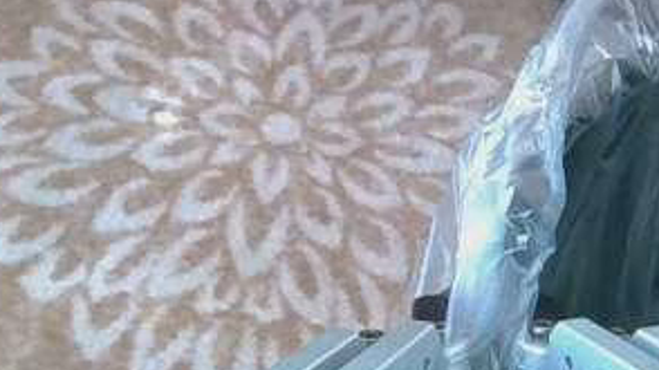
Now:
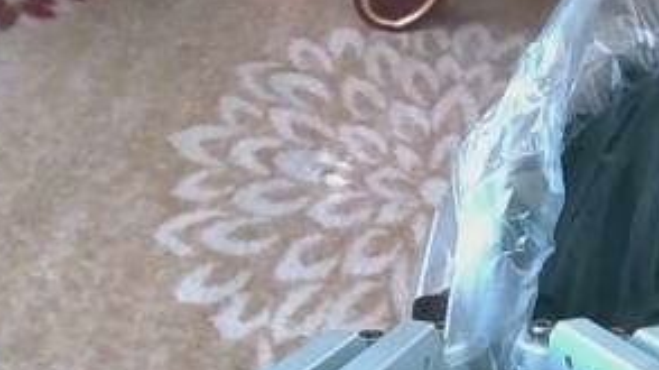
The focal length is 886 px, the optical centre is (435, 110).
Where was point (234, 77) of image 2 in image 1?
[48, 5]
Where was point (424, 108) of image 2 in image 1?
[267, 37]
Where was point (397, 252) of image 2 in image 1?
[234, 195]
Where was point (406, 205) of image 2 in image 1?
[245, 143]
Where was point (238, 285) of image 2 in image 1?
[50, 240]
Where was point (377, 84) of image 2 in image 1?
[214, 11]
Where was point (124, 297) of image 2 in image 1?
out of view
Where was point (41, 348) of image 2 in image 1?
out of view
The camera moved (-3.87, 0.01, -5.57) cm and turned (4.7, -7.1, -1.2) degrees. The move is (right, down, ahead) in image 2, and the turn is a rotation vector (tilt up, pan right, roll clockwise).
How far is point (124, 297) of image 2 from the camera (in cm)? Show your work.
In image 1: out of view, so can't triangulate
Estimated depth ≈ 64.9 cm
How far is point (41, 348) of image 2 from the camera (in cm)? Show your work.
In image 1: out of view, so can't triangulate
Estimated depth ≈ 61.4 cm
